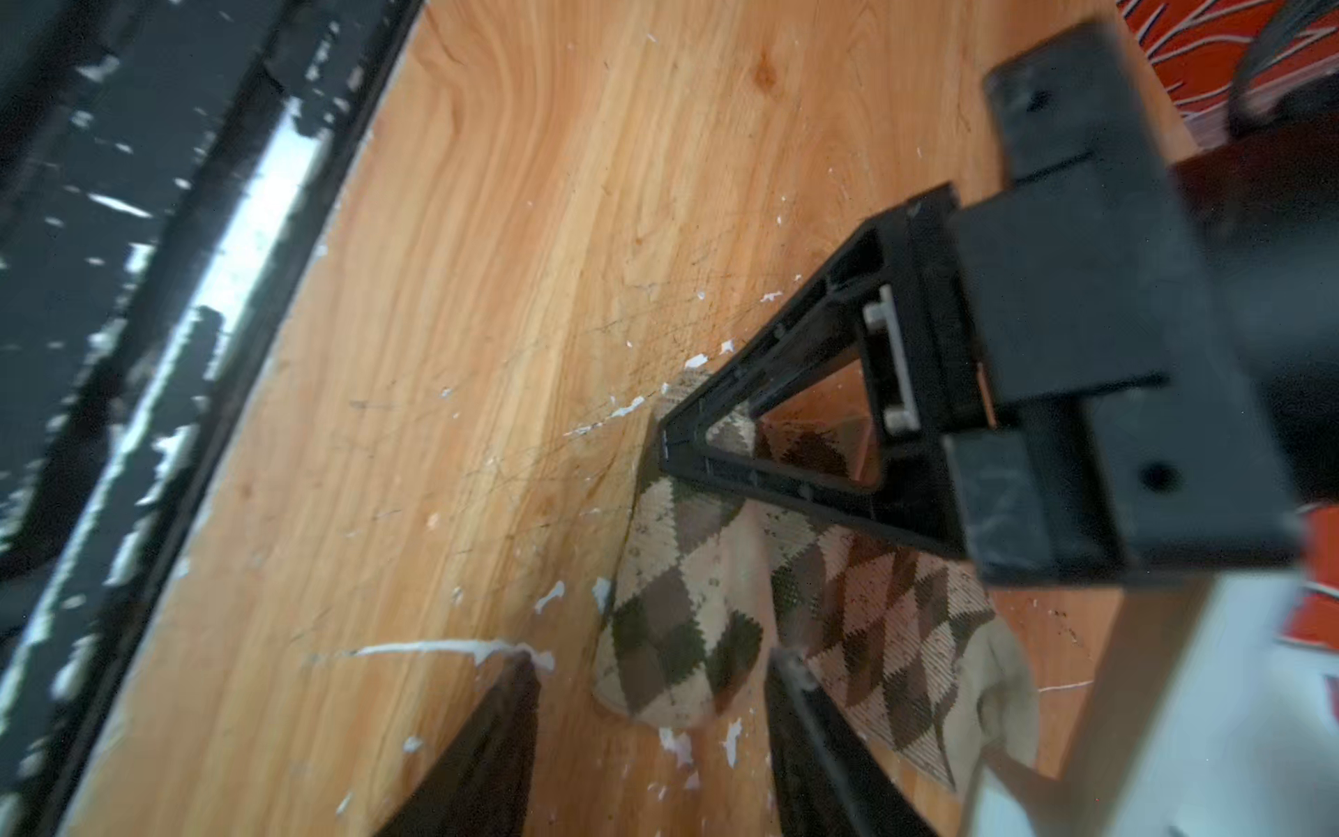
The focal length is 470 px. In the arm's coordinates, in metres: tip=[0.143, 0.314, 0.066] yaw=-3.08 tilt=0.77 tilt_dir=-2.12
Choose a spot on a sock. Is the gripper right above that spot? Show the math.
Sock: pixel (681, 616)
Going straight down, the gripper lands at: (563, 610)
Gap right in the image ≈ 0.022 m
Gap up in the image ≈ 0.003 m
Image right, in the arm's axes = (cos(yaw), sin(yaw)) = (cos(-3.08), sin(-3.08)) = (-0.998, -0.062)
Image up, in the arm's axes = (-sin(yaw), cos(yaw)) = (0.062, -0.998)
Move = gap right · image right + gap up · image up = 0.022 · (-0.998, -0.062) + 0.003 · (0.062, -0.998) = (-0.022, -0.004) m
New position = tip + move = (0.143, 0.314) + (-0.022, -0.004) = (0.121, 0.310) m
Distance to move = √((-0.022)² + (-0.004)²) = 0.022 m
Lined up (within 0.02 m)? 0.022 ≥ 0.02, so no
